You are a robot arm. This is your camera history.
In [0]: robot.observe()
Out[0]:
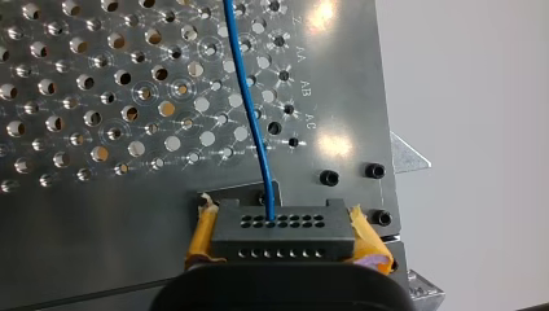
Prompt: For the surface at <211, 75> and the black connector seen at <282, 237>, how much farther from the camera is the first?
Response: It's 11.7 cm farther away.

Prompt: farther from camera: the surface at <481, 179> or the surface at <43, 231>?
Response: The surface at <481, 179> is farther.

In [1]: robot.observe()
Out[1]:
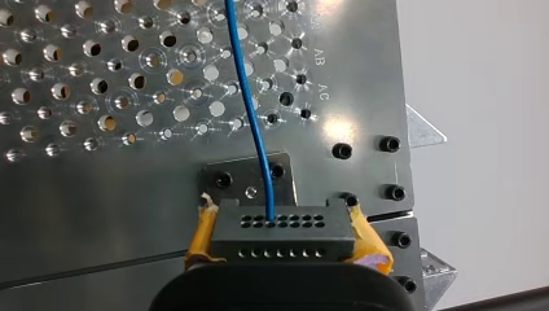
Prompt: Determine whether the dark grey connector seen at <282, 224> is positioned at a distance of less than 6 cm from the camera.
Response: no

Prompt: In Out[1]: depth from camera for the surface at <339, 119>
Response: The depth is 23.1 cm.

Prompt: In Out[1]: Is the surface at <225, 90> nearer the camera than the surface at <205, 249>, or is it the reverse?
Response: The surface at <205, 249> is closer to the camera.

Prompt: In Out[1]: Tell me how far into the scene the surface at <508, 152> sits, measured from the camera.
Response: Somewhere near 29.4 cm.

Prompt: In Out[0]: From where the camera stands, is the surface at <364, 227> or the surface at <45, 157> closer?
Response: It's the surface at <364, 227>.

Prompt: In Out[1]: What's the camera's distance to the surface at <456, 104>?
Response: Maybe 28.1 cm.

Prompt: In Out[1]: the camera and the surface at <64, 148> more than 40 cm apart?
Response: no

